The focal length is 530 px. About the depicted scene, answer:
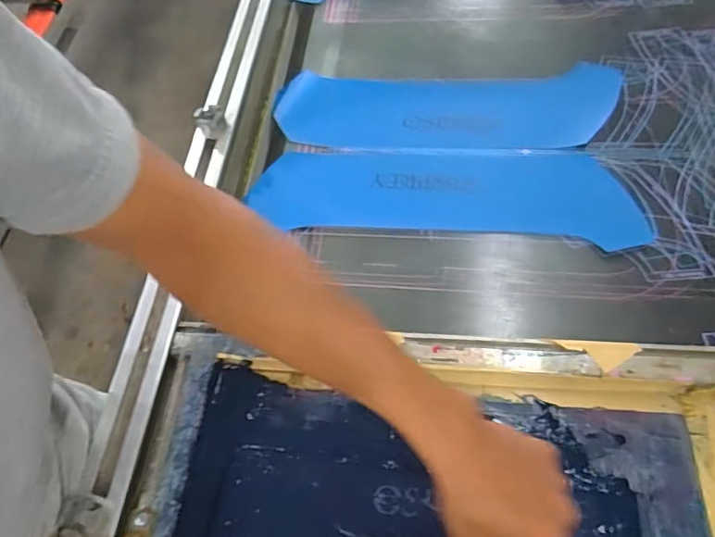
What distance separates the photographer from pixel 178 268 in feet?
1.12

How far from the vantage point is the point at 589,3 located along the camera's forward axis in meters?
0.83

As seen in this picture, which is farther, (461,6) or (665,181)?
(461,6)

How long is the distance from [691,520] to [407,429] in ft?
1.01

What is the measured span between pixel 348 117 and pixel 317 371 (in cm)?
48.1

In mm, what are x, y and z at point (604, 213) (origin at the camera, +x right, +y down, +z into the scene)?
(297, -66, 636)

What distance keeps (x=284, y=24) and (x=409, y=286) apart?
20.70 inches

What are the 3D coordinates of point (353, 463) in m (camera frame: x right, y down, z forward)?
(-0.004, 0.192, 0.521)

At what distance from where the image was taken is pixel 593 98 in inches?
28.37

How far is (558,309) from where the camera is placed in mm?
584

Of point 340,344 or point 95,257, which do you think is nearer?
point 340,344

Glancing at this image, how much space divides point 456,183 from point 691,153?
301 mm

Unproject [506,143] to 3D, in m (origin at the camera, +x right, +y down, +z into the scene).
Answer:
(0.199, -0.168, 0.707)

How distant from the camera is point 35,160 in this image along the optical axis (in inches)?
9.29

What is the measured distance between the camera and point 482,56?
2.630 ft

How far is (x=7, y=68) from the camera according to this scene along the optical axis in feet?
0.74

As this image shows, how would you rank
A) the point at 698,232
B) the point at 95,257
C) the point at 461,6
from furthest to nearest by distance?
the point at 95,257, the point at 461,6, the point at 698,232

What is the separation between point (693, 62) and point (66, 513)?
3.068 feet

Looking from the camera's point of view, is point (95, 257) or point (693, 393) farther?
point (95, 257)

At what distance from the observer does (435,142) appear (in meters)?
0.72

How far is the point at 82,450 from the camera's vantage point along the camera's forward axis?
0.51 m

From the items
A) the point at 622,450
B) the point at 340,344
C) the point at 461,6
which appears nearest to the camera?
the point at 340,344

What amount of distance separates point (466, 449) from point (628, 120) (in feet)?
1.85
